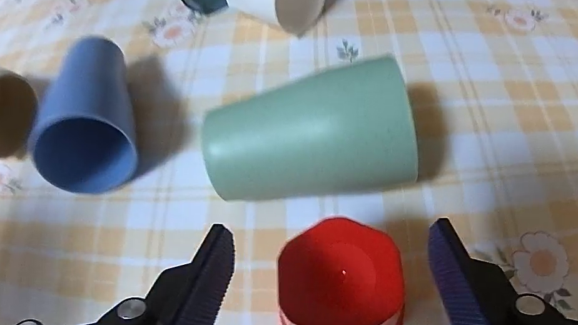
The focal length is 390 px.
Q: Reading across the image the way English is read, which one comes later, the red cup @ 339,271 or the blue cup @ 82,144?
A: the red cup
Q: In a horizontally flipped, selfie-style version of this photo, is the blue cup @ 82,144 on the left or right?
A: right
